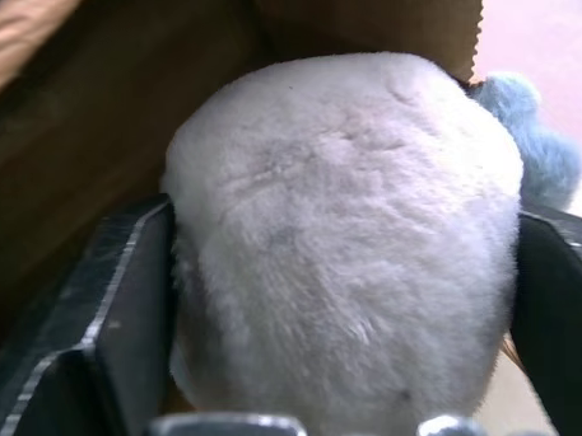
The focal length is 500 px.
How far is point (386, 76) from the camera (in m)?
0.093
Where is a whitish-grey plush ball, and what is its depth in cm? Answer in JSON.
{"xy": [344, 218], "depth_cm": 7.7}
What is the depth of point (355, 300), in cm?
7.1
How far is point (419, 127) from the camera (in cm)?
8.4
